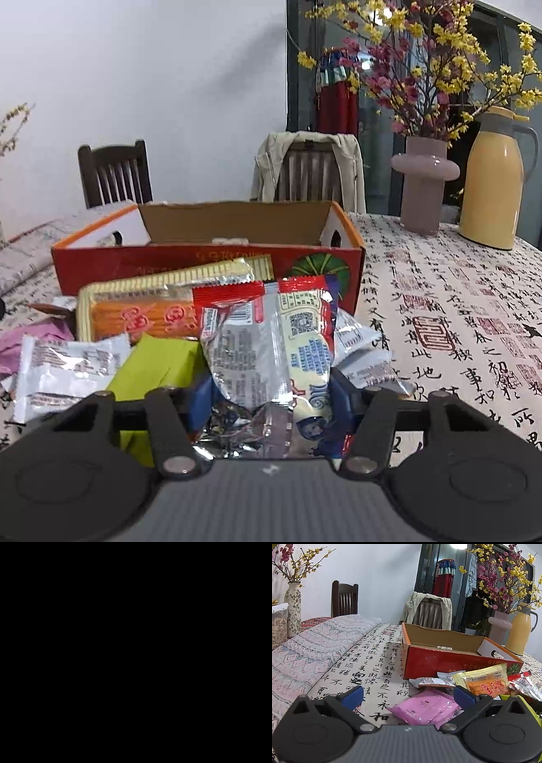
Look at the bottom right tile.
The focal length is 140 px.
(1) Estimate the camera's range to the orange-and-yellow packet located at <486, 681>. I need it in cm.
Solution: 24.1
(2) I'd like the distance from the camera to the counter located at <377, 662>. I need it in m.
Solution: 0.325
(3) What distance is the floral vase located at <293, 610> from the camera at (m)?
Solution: 0.341
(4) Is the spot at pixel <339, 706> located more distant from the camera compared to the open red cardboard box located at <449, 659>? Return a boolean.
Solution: false
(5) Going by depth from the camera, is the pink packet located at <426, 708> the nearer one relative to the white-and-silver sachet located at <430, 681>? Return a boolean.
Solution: true
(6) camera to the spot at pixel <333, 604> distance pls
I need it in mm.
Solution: 824
